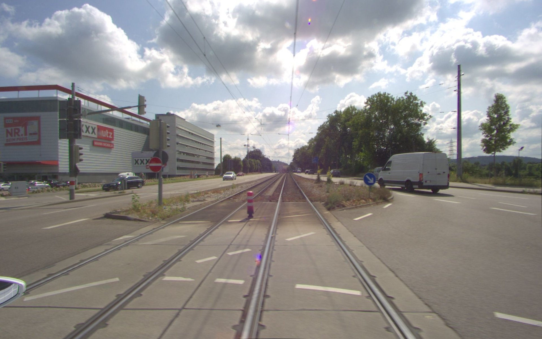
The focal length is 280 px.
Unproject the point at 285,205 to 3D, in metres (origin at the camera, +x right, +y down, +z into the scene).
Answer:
(0.61, 1.29, 12.13)

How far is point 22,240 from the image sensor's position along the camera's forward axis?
20.6 ft

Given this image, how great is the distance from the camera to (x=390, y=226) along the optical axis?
740 cm

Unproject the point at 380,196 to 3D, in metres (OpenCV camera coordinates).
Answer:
(4.85, 0.94, 12.32)

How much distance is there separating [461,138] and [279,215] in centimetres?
2964

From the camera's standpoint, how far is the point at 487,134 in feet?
87.7

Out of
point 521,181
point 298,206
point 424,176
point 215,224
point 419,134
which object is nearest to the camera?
point 215,224

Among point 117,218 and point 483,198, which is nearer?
point 117,218

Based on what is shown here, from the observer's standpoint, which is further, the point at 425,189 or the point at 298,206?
the point at 425,189

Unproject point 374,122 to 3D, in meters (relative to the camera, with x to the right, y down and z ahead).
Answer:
(17.05, -8.31, 45.77)

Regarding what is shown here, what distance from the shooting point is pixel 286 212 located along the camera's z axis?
33.1 ft

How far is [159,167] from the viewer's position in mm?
11110

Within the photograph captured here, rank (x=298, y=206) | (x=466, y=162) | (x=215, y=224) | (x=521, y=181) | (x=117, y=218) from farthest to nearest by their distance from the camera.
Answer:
(x=466, y=162) → (x=521, y=181) → (x=298, y=206) → (x=117, y=218) → (x=215, y=224)

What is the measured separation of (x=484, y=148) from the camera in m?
27.1

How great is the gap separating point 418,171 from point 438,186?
1380 millimetres

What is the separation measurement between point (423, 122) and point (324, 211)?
142 ft

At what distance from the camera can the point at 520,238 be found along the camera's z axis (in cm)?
615

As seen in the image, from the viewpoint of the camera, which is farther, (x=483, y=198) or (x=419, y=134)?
(x=419, y=134)

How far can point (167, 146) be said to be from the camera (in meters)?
11.6

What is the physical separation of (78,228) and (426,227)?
9.25 m

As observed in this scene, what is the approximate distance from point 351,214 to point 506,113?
26.2 metres

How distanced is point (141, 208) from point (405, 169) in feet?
53.7

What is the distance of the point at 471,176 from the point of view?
2951 centimetres
